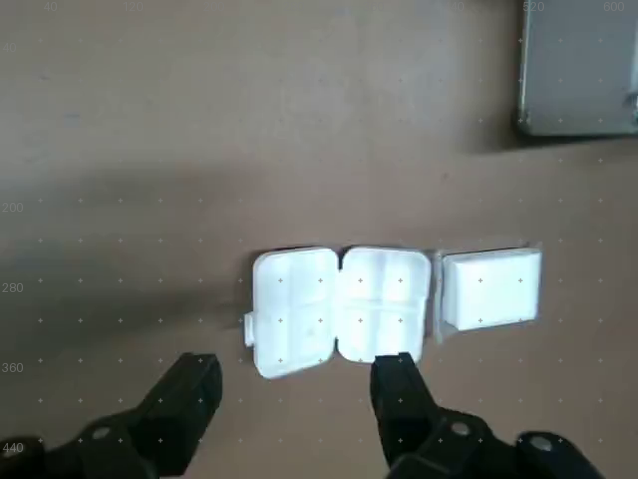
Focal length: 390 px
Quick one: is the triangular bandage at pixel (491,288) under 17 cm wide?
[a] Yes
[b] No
[a]
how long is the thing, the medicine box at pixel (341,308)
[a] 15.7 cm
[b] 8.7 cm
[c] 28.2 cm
[a]
